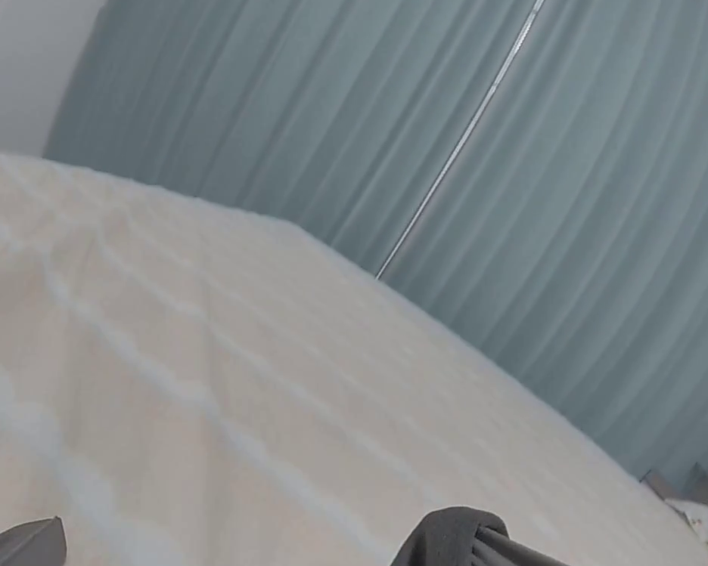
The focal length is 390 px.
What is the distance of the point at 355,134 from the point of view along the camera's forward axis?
4.341 feet

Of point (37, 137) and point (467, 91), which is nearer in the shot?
point (467, 91)

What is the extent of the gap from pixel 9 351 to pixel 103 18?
6.672 ft

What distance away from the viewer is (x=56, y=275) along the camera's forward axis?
0.557 ft

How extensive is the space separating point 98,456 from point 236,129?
4.782 feet

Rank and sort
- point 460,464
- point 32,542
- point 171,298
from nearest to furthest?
1. point 32,542
2. point 171,298
3. point 460,464

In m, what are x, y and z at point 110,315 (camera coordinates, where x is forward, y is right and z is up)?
(0.172, -0.121, -0.014)

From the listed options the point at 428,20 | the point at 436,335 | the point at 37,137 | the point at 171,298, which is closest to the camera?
the point at 171,298

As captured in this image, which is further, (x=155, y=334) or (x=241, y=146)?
(x=241, y=146)

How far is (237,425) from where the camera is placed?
16.0 centimetres

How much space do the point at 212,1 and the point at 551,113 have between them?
1291 mm

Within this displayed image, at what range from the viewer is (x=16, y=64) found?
1.144 m

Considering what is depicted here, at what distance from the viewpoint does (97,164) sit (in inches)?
57.91

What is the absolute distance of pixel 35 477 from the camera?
7.5 cm

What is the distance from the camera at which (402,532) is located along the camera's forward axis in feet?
0.538

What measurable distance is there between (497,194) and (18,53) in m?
1.906

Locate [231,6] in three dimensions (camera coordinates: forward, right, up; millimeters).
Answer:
(1327, -404, 1091)

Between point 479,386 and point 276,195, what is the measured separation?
101.2cm

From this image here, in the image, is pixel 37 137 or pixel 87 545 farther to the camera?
pixel 37 137

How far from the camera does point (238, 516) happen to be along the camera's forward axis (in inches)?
4.49

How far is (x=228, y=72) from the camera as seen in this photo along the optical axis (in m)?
1.356

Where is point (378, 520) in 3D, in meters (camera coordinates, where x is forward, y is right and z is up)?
(0.162, 0.016, -0.106)

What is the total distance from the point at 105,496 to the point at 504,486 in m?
0.302
